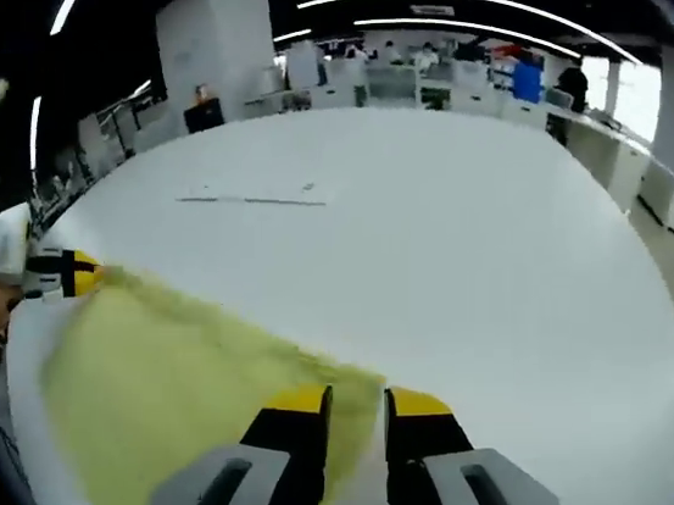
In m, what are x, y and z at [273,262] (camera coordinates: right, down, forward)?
(-0.055, 0.009, 0.218)

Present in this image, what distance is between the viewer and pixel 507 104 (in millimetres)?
1396

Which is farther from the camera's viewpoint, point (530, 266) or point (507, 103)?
point (507, 103)

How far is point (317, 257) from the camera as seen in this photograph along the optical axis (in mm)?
215

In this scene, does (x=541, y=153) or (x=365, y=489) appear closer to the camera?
(x=365, y=489)

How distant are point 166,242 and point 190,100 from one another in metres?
3.009

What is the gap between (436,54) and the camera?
4.012 meters

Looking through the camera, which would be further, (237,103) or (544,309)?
(237,103)

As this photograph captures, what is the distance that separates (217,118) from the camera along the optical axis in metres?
2.261

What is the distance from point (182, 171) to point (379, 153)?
0.461m

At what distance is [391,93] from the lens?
5.649ft

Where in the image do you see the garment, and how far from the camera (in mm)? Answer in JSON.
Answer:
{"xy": [179, 367], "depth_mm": 142}

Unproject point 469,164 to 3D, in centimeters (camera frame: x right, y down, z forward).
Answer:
(19.6, -13.5, 33.5)

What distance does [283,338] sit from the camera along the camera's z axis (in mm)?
159

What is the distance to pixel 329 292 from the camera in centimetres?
18.5

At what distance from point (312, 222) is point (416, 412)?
0.207 meters

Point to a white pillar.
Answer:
(216, 45)

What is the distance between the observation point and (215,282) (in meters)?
0.210

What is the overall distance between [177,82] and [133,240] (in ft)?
10.306
